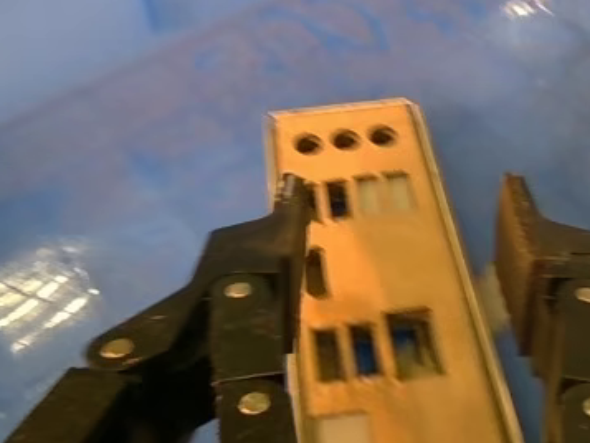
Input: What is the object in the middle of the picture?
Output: It is a long, flat, yellowish-orange board or panel with round and rectangular holes cut in it.
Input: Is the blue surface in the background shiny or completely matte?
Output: It is shiny, with bright reflections of light on it.
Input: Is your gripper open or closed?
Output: Your gripper is open, with a gap between its two jaws.
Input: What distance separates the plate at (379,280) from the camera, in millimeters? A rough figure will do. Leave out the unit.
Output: 170
